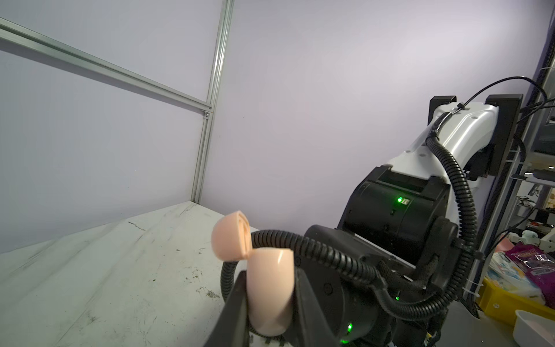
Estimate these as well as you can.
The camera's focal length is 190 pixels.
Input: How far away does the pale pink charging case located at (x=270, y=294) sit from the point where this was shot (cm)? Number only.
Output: 7.5
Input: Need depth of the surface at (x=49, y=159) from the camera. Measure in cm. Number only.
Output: 42.9
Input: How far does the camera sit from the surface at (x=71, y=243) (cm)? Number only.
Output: 44.3
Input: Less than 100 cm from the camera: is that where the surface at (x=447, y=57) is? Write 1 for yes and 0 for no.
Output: 1
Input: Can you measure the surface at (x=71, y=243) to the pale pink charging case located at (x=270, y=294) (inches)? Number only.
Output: 23.4
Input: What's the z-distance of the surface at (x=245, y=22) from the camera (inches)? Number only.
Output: 30.8
